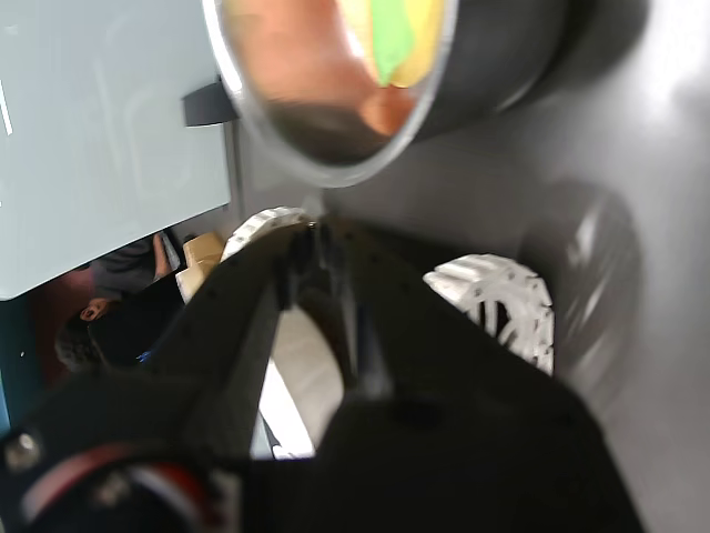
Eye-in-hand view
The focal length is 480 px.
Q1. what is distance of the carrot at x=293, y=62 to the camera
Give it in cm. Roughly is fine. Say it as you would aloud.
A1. Twenty-eight centimetres

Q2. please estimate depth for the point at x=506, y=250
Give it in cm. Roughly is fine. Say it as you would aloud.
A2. Twenty-eight centimetres

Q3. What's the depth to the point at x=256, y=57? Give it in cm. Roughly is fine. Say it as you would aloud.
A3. Twenty-eight centimetres

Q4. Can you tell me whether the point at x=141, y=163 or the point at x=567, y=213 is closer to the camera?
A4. The point at x=567, y=213

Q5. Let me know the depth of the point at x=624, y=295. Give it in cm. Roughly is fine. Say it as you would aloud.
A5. Twenty-one centimetres

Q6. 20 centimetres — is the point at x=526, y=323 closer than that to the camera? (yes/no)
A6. No

